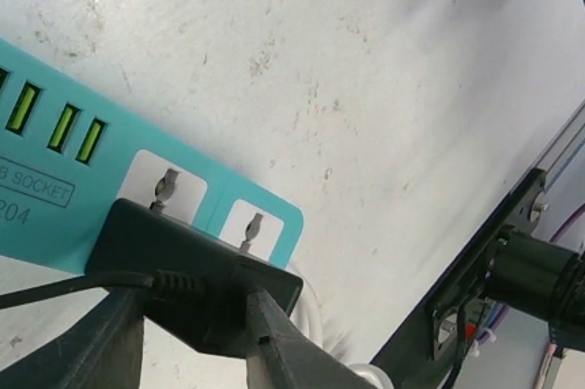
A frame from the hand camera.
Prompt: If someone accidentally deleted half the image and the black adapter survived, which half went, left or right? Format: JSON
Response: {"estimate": "right"}

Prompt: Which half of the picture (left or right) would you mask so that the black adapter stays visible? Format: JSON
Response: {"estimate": "right"}

